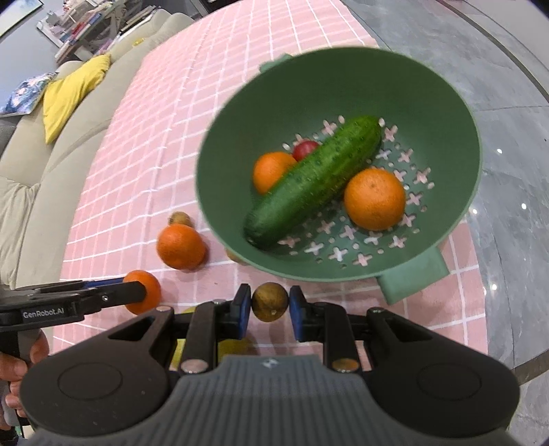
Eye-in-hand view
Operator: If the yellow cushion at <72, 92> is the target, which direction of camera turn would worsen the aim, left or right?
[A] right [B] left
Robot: [A]
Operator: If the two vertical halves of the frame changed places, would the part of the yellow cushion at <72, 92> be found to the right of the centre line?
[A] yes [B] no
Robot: [A]
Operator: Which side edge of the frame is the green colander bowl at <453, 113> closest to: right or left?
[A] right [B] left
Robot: [A]
